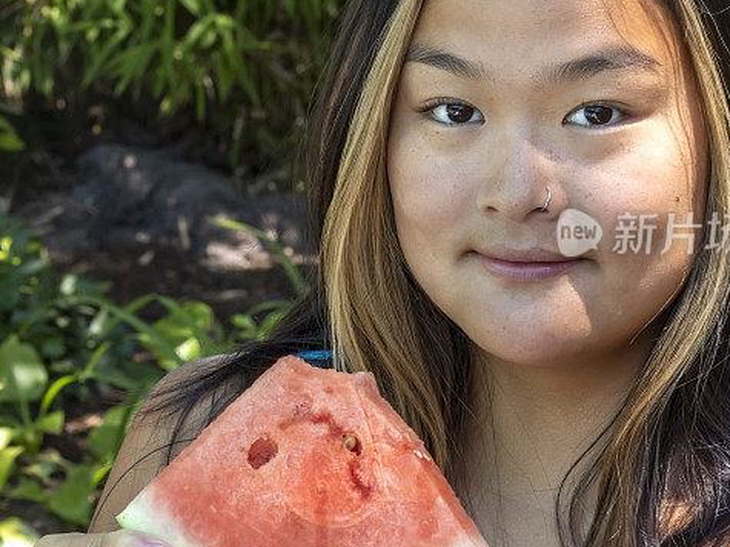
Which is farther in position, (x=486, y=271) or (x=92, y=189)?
(x=92, y=189)

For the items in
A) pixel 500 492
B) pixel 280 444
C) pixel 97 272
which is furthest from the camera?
pixel 97 272

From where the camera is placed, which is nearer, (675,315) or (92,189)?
(675,315)

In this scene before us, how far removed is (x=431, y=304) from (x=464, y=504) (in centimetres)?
31

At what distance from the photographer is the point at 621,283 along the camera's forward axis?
1.69 meters

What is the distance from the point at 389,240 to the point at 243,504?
0.57 m

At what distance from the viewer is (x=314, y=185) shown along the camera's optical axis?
7.07ft

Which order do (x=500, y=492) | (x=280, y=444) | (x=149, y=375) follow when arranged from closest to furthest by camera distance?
(x=280, y=444) < (x=500, y=492) < (x=149, y=375)

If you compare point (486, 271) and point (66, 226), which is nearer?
point (486, 271)

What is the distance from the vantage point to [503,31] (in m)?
1.66

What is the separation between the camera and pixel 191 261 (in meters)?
4.68

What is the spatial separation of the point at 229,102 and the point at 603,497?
3.55m

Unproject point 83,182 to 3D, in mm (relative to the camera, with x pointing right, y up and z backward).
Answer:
(-1071, 348, -5076)

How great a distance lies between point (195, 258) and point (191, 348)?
1.43 meters

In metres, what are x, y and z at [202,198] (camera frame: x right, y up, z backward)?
(-0.60, 0.27, -4.92)

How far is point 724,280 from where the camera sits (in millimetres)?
1802

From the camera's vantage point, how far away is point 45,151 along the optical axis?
5.16 m

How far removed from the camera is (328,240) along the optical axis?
2043 mm

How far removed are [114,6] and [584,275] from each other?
344 centimetres

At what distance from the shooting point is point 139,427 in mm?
2219

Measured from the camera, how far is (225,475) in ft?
5.16

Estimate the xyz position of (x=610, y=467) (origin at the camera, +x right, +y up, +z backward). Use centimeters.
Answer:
(32, -26, -181)

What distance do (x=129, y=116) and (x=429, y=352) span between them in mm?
3467
